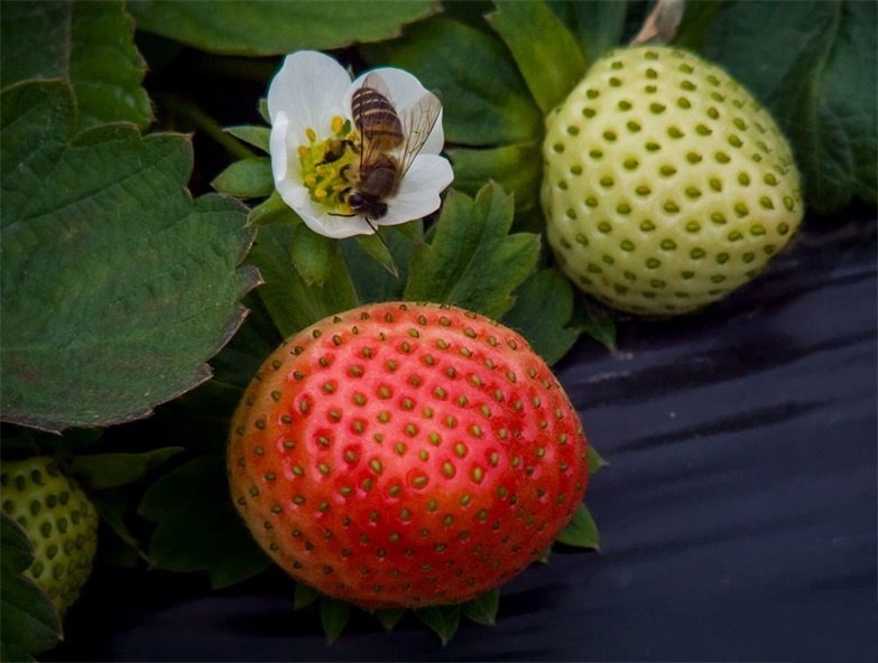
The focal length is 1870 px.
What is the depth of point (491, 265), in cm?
19.1
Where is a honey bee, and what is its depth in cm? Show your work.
Position in the image: (385, 145)
Edge pixels: (366, 221), (386, 84)
Size in the image = √((386 - 366)² + (221 - 84)²) = 138 px
Real size ≈ 1.3 cm
Depth = focal length · real size / size in the image = 1870 · 1.3 / 138 = 17.6 cm
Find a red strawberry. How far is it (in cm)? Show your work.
Position in the image: (407, 457)
Edge pixels: (229, 457), (585, 454)
Size in the image = √((585 - 229)² + (457 - 454)²) = 356 px
Real size ≈ 3.3 cm
Depth = focal length · real size / size in the image = 1870 · 3.3 / 356 = 17.3 cm
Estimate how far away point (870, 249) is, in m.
0.211
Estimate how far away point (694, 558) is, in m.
0.198
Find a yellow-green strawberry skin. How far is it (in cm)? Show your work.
Position in the image: (665, 183)
Edge pixels: (609, 55), (717, 299)
Size in the image = √((717 - 609)² + (299 - 55)²) = 267 px
Real size ≈ 2.8 cm
Depth = focal length · real size / size in the image = 1870 · 2.8 / 267 = 19.6 cm
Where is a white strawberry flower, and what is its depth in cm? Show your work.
Position in the image: (335, 147)
Edge pixels: (275, 77), (414, 218)
Size in the image = √((414 - 275)² + (218 - 77)²) = 198 px
Real size ≈ 1.9 cm
Depth = focal length · real size / size in the image = 1870 · 1.9 / 198 = 17.9 cm
